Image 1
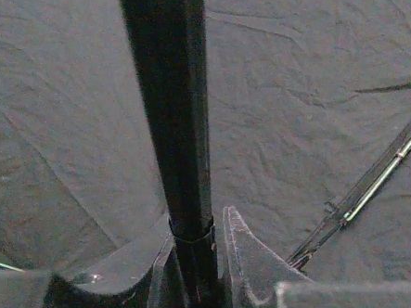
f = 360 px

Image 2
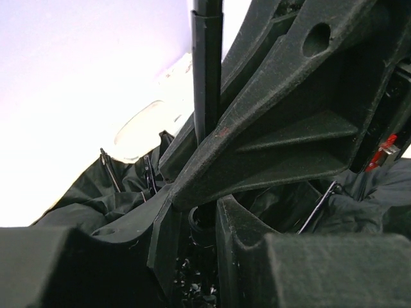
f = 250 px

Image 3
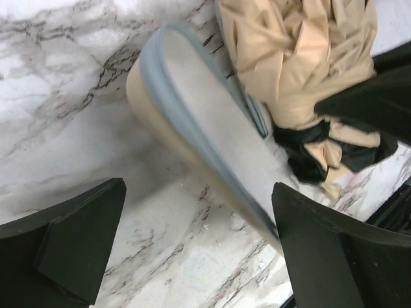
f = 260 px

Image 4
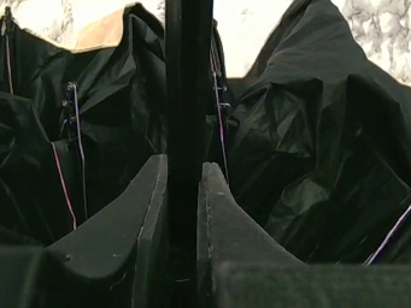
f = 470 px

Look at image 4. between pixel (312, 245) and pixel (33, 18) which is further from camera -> Pixel (33, 18).
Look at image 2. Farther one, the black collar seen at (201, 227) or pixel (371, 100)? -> The black collar seen at (201, 227).
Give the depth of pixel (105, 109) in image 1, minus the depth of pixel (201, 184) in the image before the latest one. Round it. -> 4 inches.
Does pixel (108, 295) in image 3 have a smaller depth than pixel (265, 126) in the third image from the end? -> No.
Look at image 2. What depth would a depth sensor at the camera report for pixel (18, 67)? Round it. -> 18 inches.
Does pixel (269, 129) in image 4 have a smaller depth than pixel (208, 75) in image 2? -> No.
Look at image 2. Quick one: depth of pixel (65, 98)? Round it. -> 22 inches.
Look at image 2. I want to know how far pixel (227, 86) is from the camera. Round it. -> 4 inches.
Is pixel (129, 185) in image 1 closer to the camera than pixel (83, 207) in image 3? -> No.
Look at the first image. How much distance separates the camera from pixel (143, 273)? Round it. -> 3 inches.
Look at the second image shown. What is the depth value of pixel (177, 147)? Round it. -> 4 inches.
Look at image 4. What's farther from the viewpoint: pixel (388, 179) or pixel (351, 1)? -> Pixel (351, 1).
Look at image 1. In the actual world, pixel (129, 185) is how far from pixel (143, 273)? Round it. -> 8 inches.
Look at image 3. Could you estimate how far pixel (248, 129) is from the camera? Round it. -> 7 inches.
